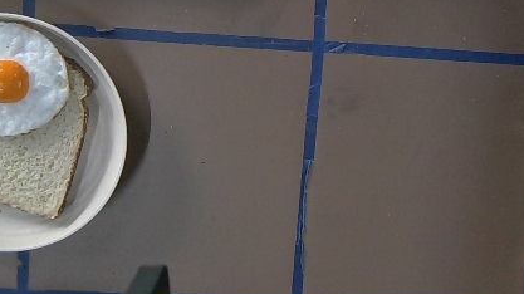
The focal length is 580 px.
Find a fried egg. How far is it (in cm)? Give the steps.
Position in the image: (9, 70)
Edge pixels: (10, 23), (10, 135)
Size in pixels = 135 - 23 = 112 px
Real size ~ 9.0 cm
Depth = focal length * real size / size in pixels = 580 * 9.0 / 112 = 46.6 cm
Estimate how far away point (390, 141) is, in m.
0.515
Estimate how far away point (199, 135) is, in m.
0.504
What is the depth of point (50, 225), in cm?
49.1
